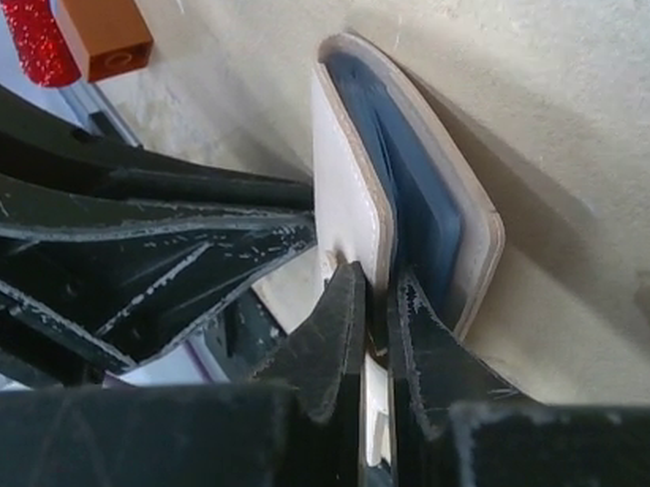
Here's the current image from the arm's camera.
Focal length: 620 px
is pixel (x=521, y=223) nearer to camera compared to pixel (x=198, y=149)
(Y/N) -> Y
Let me know the depth of pixel (x=48, y=207). -> 18.5 cm
Say the depth of pixel (x=355, y=405). -> 7.4 cm
